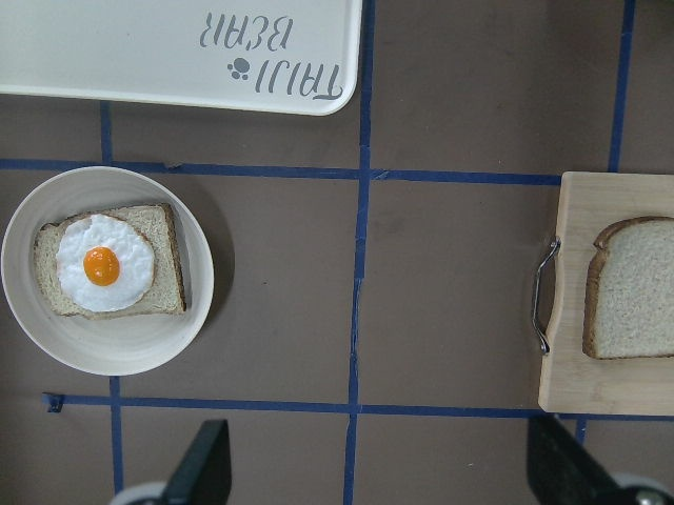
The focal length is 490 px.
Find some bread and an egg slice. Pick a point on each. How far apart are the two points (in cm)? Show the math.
Bread: pixel (151, 220), depth ≈ 45.5 cm
Egg slice: pixel (103, 257), depth ≈ 44.8 cm
Offset in the image plane ≈ 5.3 cm
Depth offset = 45.5 - 44.8 = 0.7 cm
Distance = sqrt(offset in the image plane^2 + depth offset^2) = sqrt(5.3^2 + 0.7^2) = 5.3 cm
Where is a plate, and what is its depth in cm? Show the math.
Pixel: (132, 344)
Opposite edges: (30, 194), (184, 348)
Span in pixels = sqrt((184 - 30)^2 + (348 - 194)^2) = 218 px
True span ≈ 19.9 cm
Distance = focal length * true span / span in pixels = 490 * 19.9 / 218 = 44.7 cm
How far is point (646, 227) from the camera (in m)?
0.45
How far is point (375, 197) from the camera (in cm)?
47.0
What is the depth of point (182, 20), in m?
0.45
